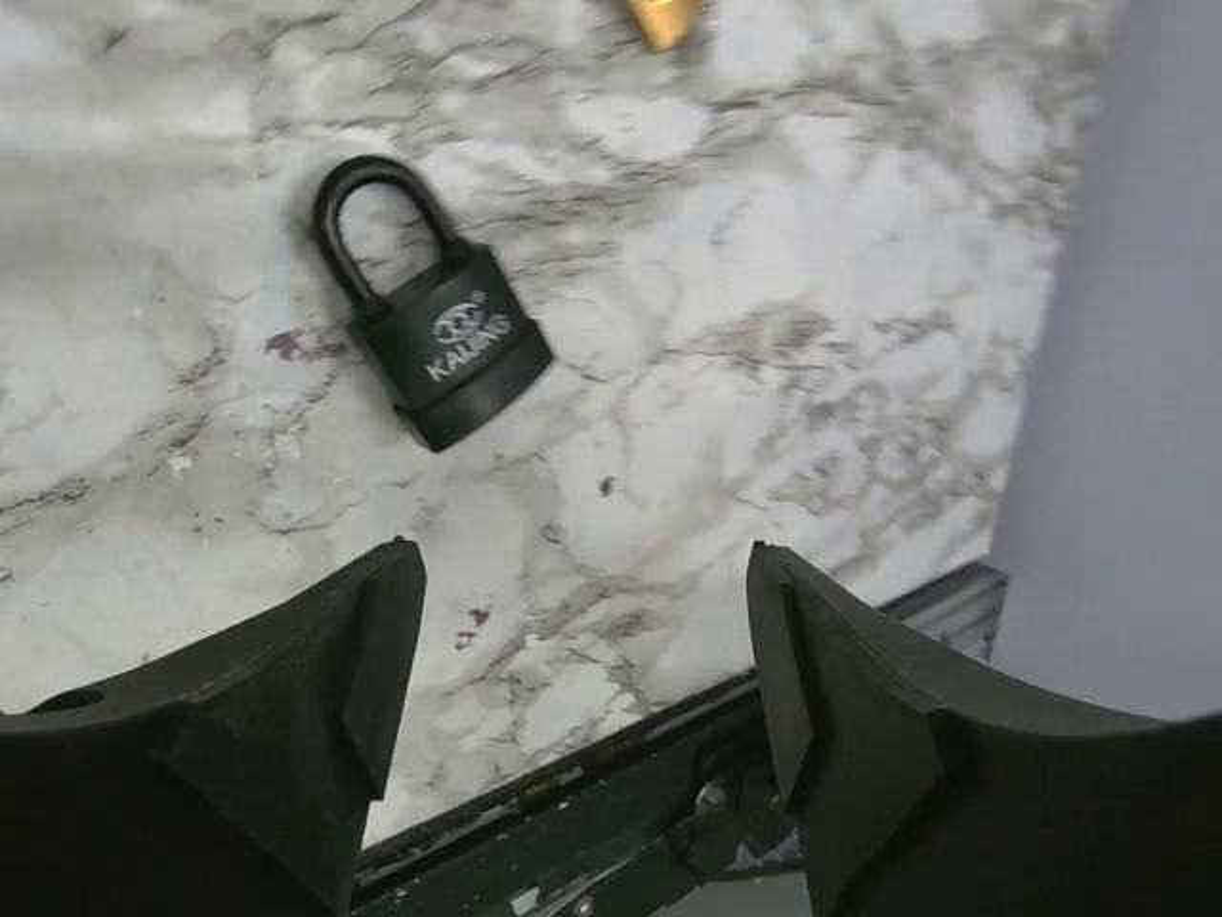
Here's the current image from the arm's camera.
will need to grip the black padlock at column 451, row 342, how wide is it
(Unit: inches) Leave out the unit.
2.0
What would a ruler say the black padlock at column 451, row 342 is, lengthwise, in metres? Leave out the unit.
0.088
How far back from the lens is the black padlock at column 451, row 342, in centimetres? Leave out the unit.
23.9
